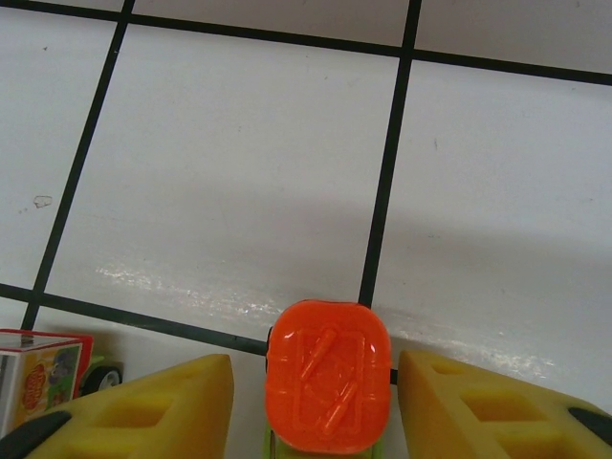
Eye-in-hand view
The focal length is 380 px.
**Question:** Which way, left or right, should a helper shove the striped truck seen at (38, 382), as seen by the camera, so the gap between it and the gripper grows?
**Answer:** Left.

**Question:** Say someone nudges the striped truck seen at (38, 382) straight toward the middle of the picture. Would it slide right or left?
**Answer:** Right.

